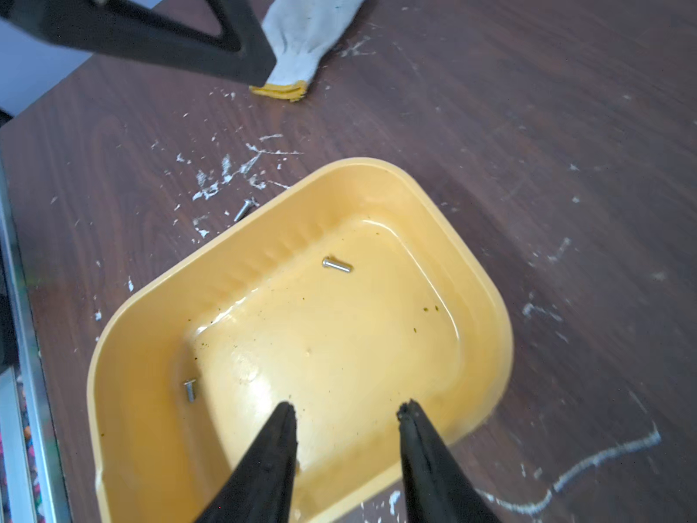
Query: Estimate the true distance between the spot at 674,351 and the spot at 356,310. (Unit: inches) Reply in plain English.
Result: Best guess: 7.9in.
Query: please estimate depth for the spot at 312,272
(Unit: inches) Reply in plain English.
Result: Close to 9.8in.
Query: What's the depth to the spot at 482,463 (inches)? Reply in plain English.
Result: Depth: 7.5in.
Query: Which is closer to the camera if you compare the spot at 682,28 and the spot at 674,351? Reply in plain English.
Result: Looks like the spot at 674,351.
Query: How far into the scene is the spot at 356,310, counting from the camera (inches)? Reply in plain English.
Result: Approximately 9.1in.
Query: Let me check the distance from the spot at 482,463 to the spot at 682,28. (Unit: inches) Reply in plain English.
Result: roughly 14.0in
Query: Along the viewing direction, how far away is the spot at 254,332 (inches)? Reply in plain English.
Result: Maybe 9.6in.
